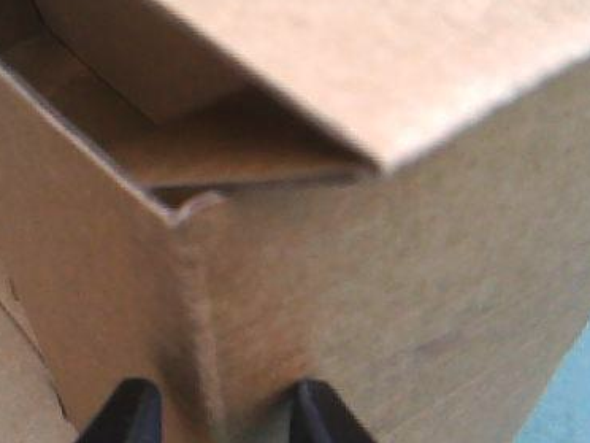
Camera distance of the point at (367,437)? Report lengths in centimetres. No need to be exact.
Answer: 10 cm.
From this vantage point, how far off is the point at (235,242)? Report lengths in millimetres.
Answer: 89 mm.
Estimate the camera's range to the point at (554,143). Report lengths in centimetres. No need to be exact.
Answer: 12 cm.
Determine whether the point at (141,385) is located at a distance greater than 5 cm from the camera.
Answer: Yep.
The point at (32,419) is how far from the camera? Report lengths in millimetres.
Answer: 262 mm.
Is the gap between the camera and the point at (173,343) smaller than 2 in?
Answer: Nope.
